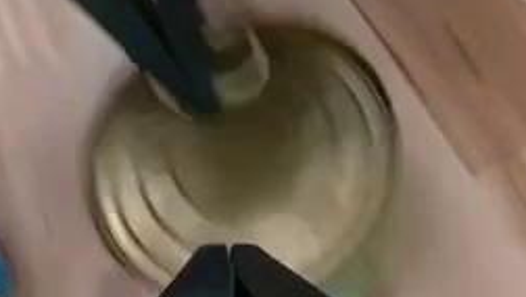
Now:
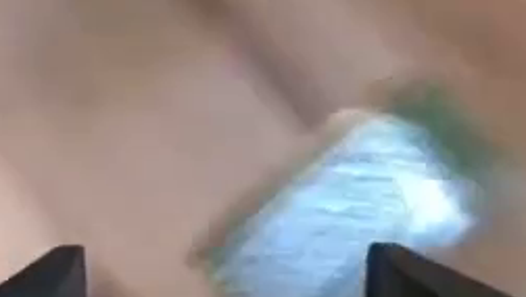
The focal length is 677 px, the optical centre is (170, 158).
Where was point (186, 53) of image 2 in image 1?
hidden
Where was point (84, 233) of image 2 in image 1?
[6, 155]
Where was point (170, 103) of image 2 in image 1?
hidden
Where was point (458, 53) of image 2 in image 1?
[442, 59]
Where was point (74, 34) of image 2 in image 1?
out of view
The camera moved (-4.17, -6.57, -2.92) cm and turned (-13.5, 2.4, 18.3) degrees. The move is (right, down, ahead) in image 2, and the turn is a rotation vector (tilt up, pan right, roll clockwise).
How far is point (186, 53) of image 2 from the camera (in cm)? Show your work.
Match in image 1: hidden, so can't triangulate
Depth: about 25.7 cm
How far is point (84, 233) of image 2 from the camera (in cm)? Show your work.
Match in image 1: (6, 155)
Lens distortion: small
Without the rotation = (6, 155) rotated by (13.5, -2.4, -18.3) degrees = (-46, 53)
Disparity in y = 53 - 233 = -180 px
Pixels from centre = 53 - 158 = -105 px
Depth = (focal length * move down - pixels from centre * move ahead) / disparity = (677 * (-6.57) - (-105) * (-2.92)) / (-180) = (-4447.89 - 306.6) / (-180) = -4754.49 / (-180) = 26.4 cm
